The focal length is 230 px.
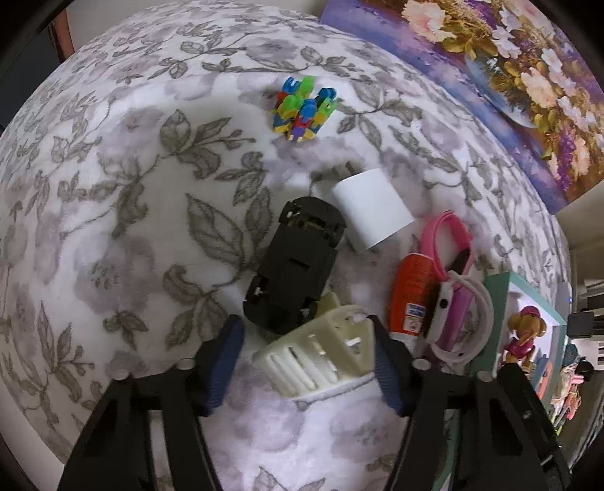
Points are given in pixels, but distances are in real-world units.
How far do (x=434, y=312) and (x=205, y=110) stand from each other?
0.727ft

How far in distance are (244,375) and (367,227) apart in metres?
0.11

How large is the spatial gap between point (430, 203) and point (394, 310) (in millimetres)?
101

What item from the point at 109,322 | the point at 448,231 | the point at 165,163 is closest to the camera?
the point at 109,322

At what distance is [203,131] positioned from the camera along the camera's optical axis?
0.474 feet

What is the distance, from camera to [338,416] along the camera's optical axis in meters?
0.12

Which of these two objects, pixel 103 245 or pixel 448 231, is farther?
pixel 448 231

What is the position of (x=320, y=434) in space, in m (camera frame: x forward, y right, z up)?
(0.118, 0.012, -0.113)

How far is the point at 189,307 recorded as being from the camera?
12.0 centimetres

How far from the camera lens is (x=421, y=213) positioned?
166 mm

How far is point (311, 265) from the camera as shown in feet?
0.38

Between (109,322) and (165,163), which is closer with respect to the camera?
(109,322)

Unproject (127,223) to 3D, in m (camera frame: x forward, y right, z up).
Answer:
(0.121, -0.114, 0.024)

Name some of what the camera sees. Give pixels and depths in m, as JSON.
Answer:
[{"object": "floral bedspread", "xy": [113, 196], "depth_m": 0.121}, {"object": "white charger cube", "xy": [372, 215], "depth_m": 0.127}, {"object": "orange tube", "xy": [413, 295], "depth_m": 0.131}, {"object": "black toy car", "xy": [295, 268], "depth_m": 0.113}]

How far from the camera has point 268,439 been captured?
0.11 metres

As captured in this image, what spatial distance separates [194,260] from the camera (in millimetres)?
126

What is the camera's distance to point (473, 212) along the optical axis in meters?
0.18

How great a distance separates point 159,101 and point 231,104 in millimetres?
71
